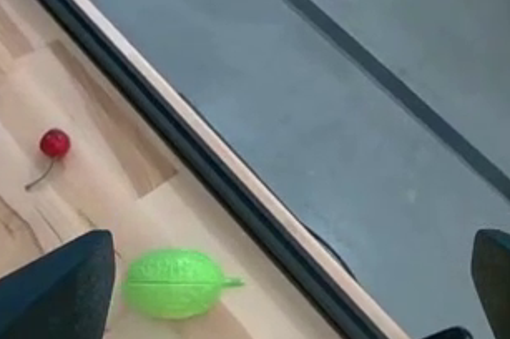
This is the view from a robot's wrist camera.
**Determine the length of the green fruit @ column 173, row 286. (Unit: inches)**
about 3.3 inches

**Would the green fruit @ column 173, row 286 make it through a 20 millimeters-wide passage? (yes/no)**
no

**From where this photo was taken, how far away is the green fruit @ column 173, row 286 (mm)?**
about 361 millimeters

